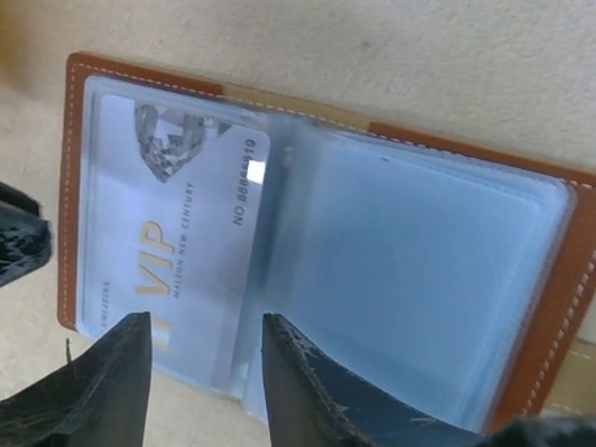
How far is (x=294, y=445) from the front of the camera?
0.282 ft

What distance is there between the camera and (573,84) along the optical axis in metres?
0.134

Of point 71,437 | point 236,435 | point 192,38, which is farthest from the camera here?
point 236,435

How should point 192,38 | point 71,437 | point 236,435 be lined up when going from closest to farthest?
point 71,437, point 192,38, point 236,435

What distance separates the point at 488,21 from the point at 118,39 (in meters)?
0.105

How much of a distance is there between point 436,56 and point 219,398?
0.429 feet

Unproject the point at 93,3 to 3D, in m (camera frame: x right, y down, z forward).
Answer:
(-0.064, -0.069, 0.169)

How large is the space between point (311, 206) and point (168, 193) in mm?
43

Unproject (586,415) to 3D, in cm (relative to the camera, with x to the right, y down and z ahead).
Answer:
(7.1, 4.8, 15.3)

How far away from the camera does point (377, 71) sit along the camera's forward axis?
14.7cm

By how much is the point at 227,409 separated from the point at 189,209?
79 millimetres

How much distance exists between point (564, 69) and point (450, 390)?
81mm

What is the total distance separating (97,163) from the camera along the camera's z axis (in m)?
0.174

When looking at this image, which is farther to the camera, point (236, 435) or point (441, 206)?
point (236, 435)

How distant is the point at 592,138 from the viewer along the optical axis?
5.34 inches

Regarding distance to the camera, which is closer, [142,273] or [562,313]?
[562,313]

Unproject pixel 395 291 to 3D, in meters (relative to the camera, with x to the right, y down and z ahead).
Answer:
(0.024, 0.017, 0.148)

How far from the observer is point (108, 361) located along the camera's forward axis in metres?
0.097

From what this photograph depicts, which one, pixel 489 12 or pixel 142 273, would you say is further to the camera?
pixel 142 273

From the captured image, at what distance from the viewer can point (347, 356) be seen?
0.527 feet

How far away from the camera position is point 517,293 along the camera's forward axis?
0.142 m

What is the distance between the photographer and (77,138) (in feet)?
0.591

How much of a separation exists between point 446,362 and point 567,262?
37 millimetres
